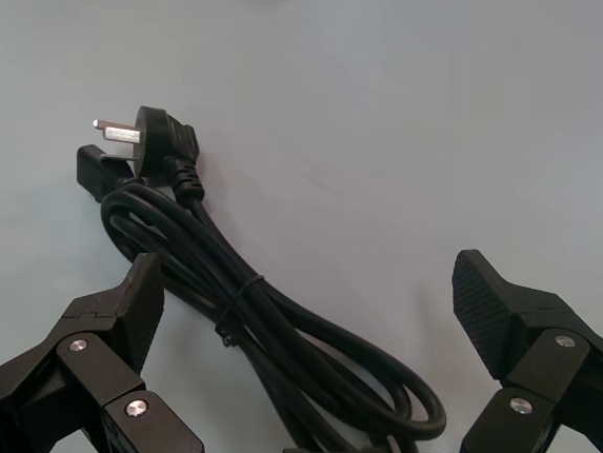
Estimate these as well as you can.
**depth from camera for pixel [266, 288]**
204 mm

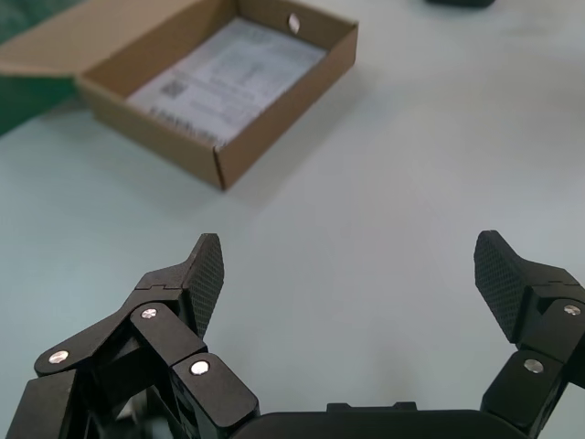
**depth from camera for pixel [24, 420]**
79 mm

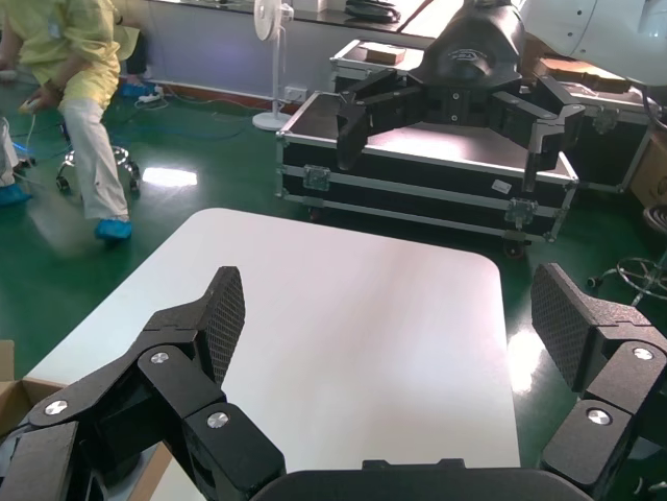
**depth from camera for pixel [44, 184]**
2378 mm

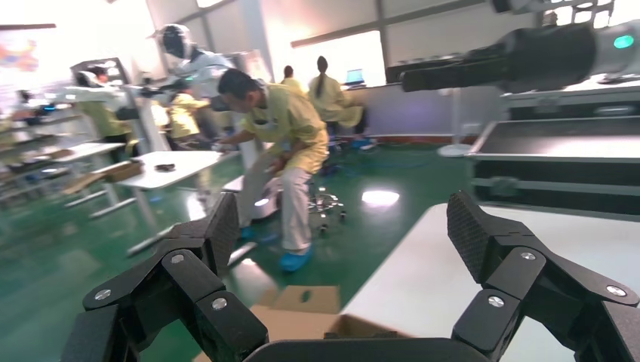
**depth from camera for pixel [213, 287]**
92 mm

